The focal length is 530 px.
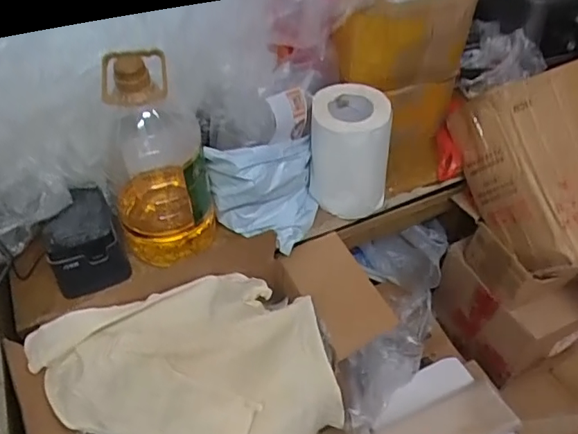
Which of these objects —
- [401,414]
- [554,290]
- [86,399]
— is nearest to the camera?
[86,399]

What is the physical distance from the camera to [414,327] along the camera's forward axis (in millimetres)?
1307

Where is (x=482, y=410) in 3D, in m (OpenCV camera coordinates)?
(0.407, 0.406, 1.121)

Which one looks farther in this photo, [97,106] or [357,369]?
[357,369]

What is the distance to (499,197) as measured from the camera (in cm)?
95.9

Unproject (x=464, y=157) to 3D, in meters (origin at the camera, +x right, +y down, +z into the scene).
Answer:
(0.331, -0.112, 1.006)

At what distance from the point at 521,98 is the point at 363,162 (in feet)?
0.90

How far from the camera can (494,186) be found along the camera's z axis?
958mm

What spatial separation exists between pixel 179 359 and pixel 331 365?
0.24m

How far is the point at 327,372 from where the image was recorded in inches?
33.93

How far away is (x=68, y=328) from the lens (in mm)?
805

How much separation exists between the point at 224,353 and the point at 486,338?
57.2 centimetres

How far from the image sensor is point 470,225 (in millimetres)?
1164

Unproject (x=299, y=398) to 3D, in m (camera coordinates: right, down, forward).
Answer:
(0.016, 0.283, 0.833)

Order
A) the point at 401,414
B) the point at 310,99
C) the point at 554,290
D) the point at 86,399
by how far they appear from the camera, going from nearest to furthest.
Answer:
the point at 86,399, the point at 310,99, the point at 554,290, the point at 401,414

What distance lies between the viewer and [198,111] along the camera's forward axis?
91.9 centimetres

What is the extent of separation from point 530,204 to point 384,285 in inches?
17.17

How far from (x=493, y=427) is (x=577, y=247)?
44.0 cm

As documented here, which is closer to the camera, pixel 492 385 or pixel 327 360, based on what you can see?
pixel 327 360

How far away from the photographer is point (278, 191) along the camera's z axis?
2.959ft

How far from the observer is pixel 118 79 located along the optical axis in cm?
69.4

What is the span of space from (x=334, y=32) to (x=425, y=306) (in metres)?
0.75
